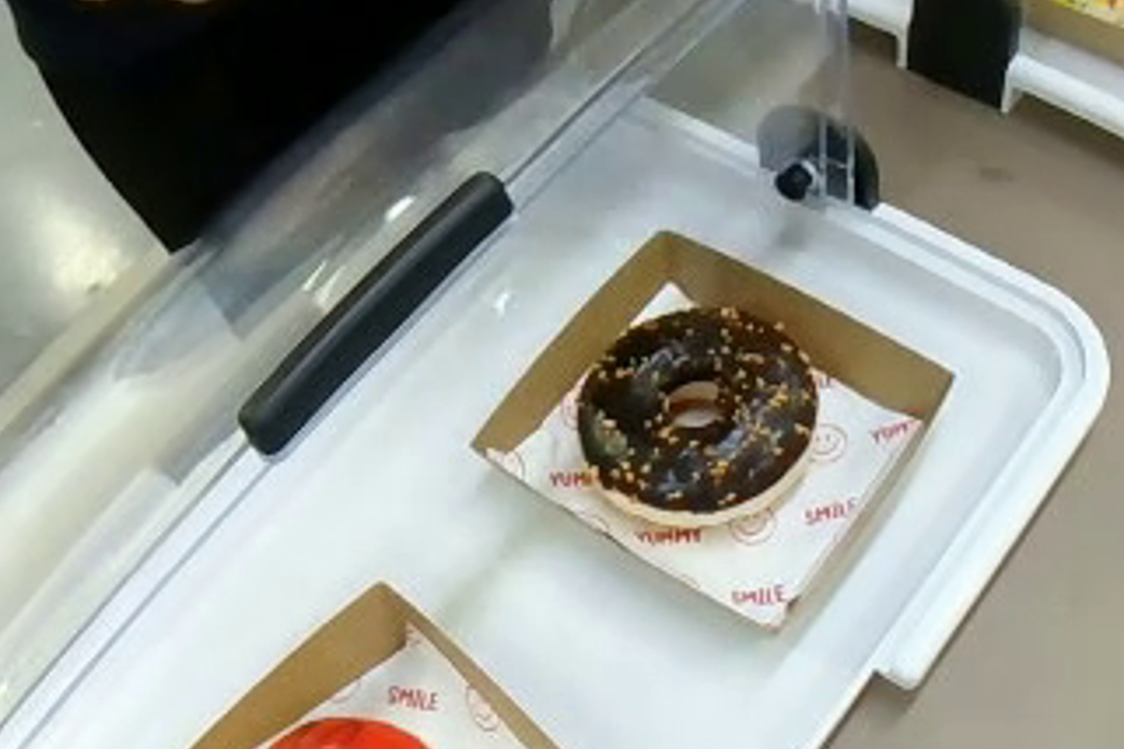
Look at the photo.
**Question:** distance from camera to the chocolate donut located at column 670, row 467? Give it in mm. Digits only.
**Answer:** 473

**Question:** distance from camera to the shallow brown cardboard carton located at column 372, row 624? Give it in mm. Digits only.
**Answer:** 455

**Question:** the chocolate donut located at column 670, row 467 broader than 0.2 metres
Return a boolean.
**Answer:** False

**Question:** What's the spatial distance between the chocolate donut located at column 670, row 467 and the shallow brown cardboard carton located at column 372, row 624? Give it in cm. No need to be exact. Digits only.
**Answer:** 13

